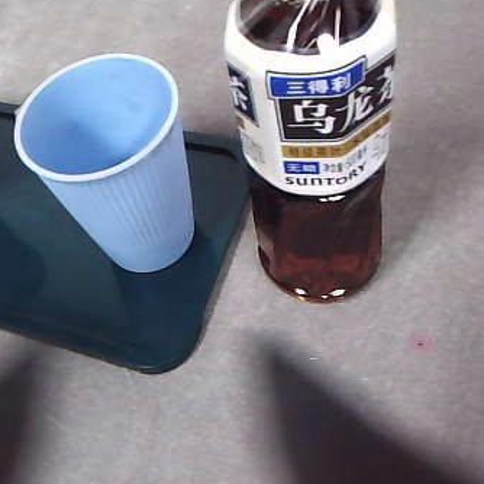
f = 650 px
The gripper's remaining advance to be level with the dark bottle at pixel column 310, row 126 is 13.0 centimetres.
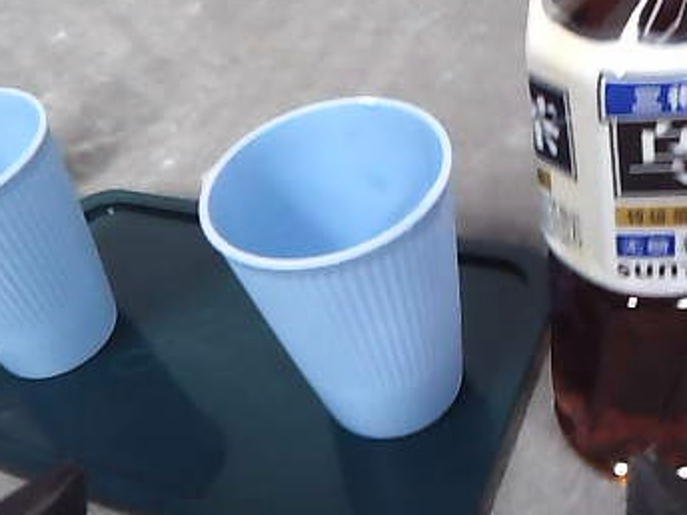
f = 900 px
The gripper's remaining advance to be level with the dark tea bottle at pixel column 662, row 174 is 10.0 centimetres.
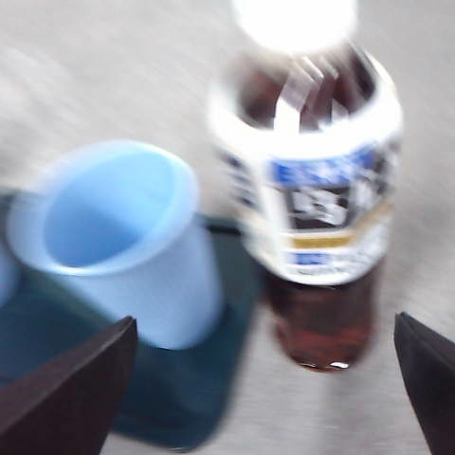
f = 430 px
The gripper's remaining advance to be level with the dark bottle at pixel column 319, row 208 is 3.2 centimetres.
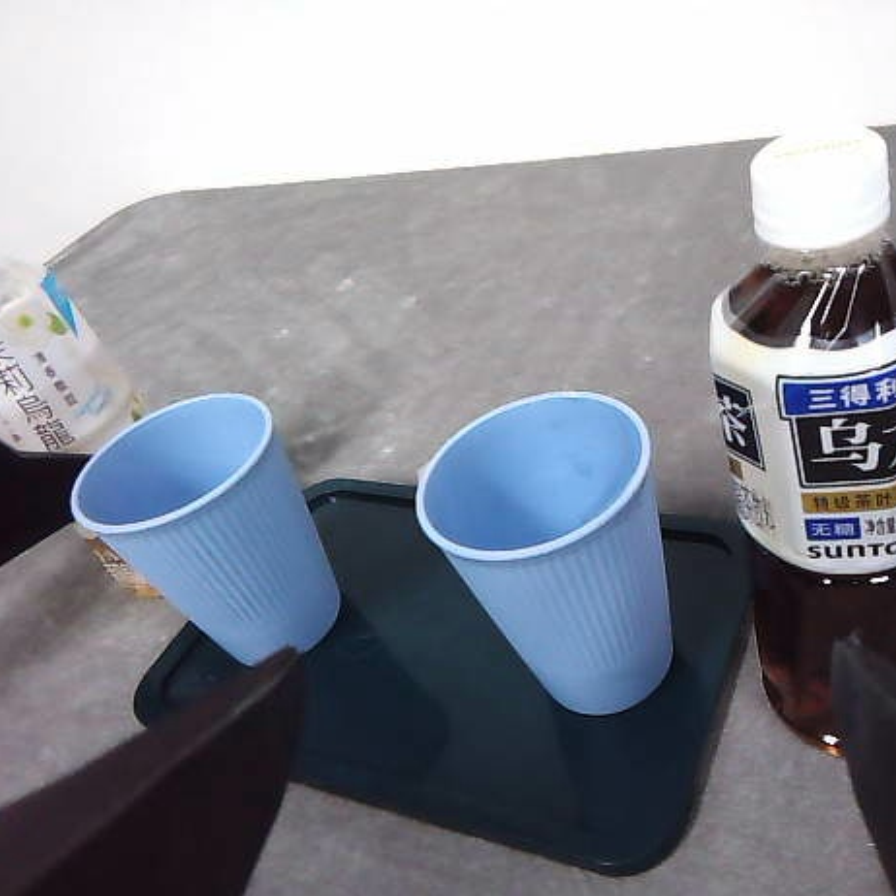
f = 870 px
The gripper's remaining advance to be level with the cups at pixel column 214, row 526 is 19.4 centimetres.
